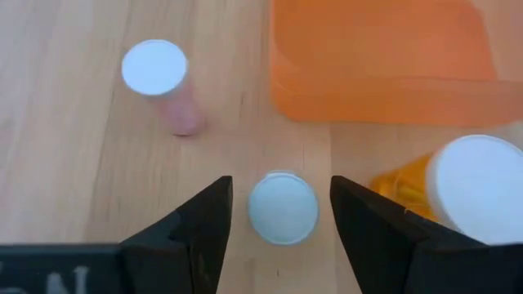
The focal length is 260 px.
Q1. left/right + up/down from the gripper axis to the pink-bodied bottle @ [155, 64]
A1. Roughly 2.2 in to the left and 1.9 in up.

Q2. Tell me whether the hand should shift up or down, as the wrist camera sees it, to point at the orange bin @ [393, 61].
A2. Up, toward the orange bin.

Q3. How big is the sideways gap from the hand to the orange bin, and which way?
A3. From here, 3.3 in to the right.

Q4. The orange bin: still ahead of the fingertips after they advance 8 in in the direction they face?
A4. no

